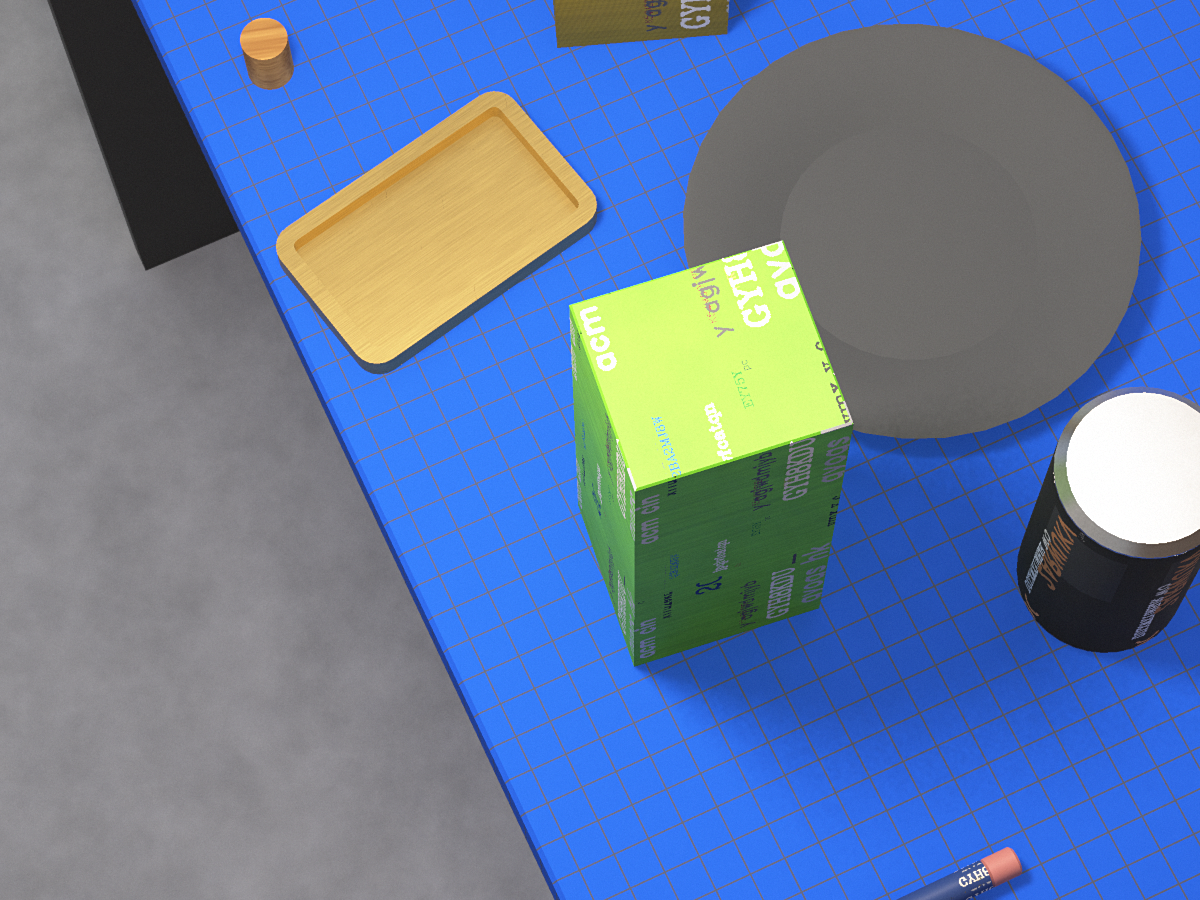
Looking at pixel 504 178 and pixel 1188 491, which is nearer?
pixel 1188 491

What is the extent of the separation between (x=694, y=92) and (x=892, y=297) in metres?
0.12

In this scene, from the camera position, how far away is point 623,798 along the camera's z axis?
118.8cm

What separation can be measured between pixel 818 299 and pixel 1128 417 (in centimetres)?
18.5

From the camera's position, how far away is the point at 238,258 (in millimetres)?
2258

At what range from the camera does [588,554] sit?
122.4 cm

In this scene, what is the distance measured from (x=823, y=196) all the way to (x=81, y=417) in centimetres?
105.2

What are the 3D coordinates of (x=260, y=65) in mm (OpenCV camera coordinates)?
(-141, -160, 1279)

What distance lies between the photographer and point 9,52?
2321 millimetres

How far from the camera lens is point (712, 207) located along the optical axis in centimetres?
126.1

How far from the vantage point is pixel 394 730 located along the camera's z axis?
6.984 ft

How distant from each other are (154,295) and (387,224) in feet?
3.29

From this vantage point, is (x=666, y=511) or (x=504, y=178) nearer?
(x=666, y=511)

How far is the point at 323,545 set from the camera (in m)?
2.18

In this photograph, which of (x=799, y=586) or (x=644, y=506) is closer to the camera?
(x=644, y=506)

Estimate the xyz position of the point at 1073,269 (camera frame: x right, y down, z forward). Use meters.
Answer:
(0.193, -0.074, 1.255)

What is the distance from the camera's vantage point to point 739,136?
127.2 cm
